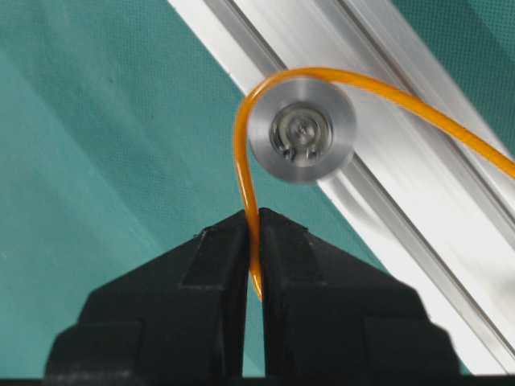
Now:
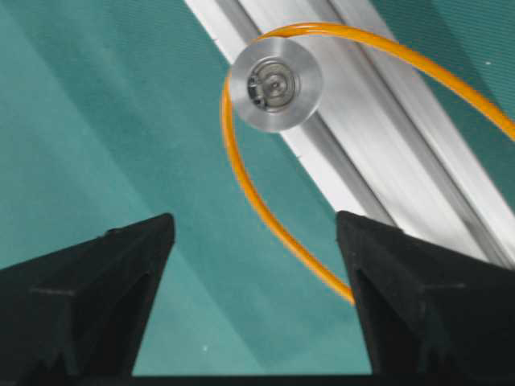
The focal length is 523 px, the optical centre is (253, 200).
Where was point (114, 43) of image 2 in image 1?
[118, 76]
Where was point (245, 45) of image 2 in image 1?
[264, 78]
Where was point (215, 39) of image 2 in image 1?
[229, 72]
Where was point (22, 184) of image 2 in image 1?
[27, 229]
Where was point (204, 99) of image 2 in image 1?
[219, 133]
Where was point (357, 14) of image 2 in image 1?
[390, 39]
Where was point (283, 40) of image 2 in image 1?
[310, 80]
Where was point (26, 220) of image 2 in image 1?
[33, 267]
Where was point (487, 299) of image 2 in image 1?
on the gripper
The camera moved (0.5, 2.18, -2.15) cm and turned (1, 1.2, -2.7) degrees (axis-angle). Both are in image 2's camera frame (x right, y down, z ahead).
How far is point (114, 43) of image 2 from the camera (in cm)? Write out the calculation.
In image 1: (118, 76)
Lens distortion: small
With the camera's turn undone = (118, 76) rotated by (-1, -1.2, 2.7) degrees = (113, 78)
Shift in y = 78 - 43 = 35 px
Pixels from centre = 78 - 200 = -122 px
Depth = (focal length * move down - pixels from centre * move ahead) / shift = (523 * 2.18 - (-122) * (-2.15)) / 35 = (1140.14 - 262.3) / 35 = 877.84 / 35 = 25.1 cm
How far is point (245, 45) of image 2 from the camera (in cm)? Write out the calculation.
In image 1: (264, 78)
Lens distortion: small
With the camera's turn undone = (264, 78) rotated by (-1, -1.2, 2.7) degrees = (259, 88)
Shift in y = 88 - 45 = 43 px
Pixels from centre = 88 - 200 = -112 px
Depth = (focal length * move down - pixels from centre * move ahead) / shift = (523 * 2.18 - (-112) * (-2.15)) / 43 = (1140.14 - 240.8) / 43 = 899.34 / 43 = 20.9 cm
